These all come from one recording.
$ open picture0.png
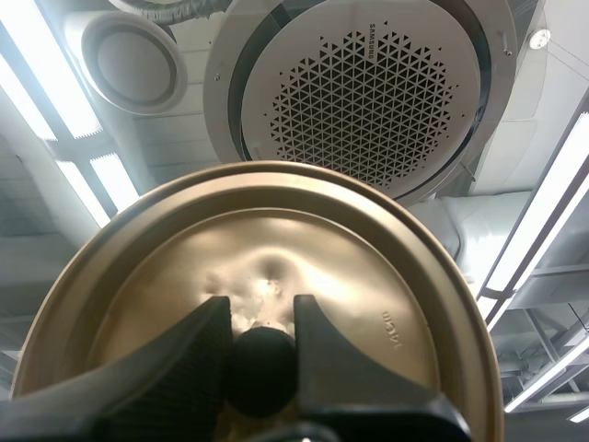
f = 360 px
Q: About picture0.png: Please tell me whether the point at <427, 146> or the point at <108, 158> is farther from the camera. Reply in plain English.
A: The point at <108, 158> lies farther out.
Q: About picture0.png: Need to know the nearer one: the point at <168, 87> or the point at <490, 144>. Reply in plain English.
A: The point at <168, 87> sits closer.
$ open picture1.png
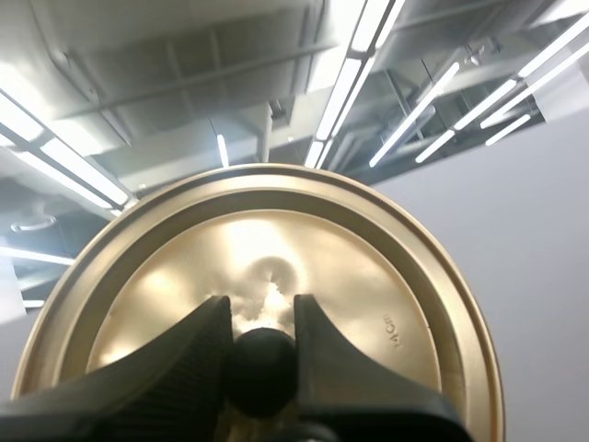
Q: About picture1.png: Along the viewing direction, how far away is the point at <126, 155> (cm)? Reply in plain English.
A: Around 250cm.
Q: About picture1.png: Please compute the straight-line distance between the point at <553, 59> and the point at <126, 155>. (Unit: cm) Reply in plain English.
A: I'd say 325cm.
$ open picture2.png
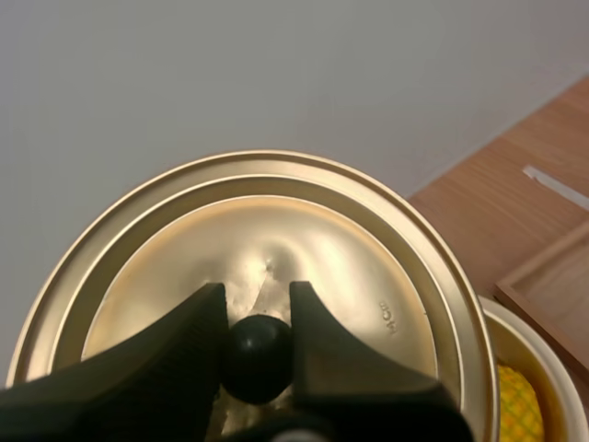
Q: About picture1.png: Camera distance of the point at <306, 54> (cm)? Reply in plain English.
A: Estimated at 198cm.
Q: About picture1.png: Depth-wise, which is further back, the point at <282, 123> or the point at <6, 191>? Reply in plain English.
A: The point at <282, 123>, I'd say.
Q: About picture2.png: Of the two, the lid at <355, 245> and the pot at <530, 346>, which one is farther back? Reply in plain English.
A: The pot is the more distant one.
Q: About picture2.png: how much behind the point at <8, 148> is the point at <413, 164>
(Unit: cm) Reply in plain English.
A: by 19cm
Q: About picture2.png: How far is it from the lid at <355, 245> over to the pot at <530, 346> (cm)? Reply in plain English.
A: Approximately 16cm.
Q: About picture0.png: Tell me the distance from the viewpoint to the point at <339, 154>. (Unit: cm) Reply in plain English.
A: Looks like 117cm.
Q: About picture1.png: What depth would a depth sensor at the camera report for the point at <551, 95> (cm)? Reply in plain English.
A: That's 272cm.
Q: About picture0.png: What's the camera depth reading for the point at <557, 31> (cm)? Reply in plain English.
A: 123cm, roughly.
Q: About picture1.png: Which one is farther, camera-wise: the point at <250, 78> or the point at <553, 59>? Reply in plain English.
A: The point at <553, 59> is more distant.
